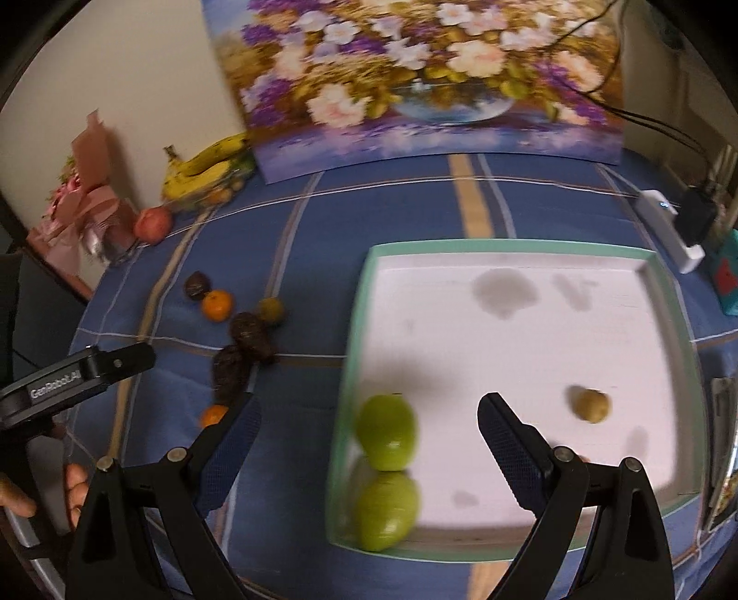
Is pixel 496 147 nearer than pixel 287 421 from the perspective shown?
No

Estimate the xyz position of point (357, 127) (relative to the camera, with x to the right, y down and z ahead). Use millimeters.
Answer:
(-14, -263, 332)

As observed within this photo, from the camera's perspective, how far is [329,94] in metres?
0.297

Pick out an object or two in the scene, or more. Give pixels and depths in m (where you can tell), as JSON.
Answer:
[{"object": "white tray", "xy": [648, 266]}, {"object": "small brownish fruit", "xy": [592, 405], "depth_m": 0.138}]

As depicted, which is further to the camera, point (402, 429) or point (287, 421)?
point (287, 421)

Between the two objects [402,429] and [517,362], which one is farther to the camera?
[517,362]

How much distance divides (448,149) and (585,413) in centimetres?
35.8

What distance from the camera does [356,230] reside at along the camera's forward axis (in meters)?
0.292

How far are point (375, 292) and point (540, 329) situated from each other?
14.1cm

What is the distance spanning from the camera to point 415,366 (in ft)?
0.674

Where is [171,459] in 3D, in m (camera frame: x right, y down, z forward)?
(-0.058, 0.042, 0.060)

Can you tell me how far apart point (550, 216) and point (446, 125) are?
18.8 cm

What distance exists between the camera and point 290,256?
11.77 inches

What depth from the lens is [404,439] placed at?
153mm

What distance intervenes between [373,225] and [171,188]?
1.386 feet

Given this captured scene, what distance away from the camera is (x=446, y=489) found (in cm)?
15.6

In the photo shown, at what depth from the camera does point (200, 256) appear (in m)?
0.356

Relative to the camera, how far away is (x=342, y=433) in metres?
0.172
